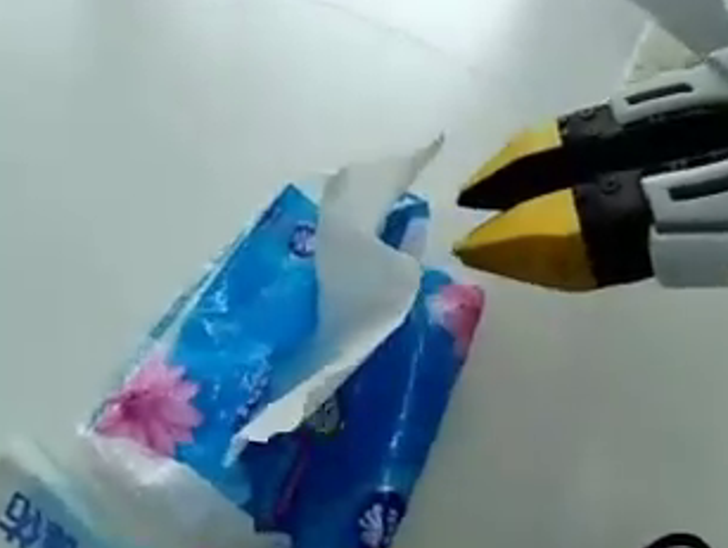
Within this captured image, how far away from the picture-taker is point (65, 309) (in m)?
0.183

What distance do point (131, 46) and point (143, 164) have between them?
13.3cm

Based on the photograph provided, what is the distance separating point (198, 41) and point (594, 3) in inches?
26.80

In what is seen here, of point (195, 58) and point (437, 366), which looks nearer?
point (437, 366)

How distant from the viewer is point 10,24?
1.005 ft

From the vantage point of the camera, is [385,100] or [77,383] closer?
[77,383]

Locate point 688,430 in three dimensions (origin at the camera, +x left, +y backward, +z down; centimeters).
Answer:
(-18.2, -22.6, 8.0)

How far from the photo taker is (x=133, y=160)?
23.9cm

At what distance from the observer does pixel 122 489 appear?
0.431 ft

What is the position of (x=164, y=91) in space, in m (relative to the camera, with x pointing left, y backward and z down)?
(0.119, -0.278, -0.114)

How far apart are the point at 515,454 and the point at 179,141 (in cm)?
22.7

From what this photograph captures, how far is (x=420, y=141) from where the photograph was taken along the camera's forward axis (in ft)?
0.980

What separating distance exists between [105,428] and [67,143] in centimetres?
17.6

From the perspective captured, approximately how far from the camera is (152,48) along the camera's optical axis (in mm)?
305

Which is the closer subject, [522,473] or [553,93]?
[522,473]

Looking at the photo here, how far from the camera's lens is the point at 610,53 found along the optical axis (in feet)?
1.752

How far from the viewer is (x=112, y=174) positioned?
0.231m

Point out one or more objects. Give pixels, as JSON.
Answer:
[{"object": "loose tissue", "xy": [356, 255]}]
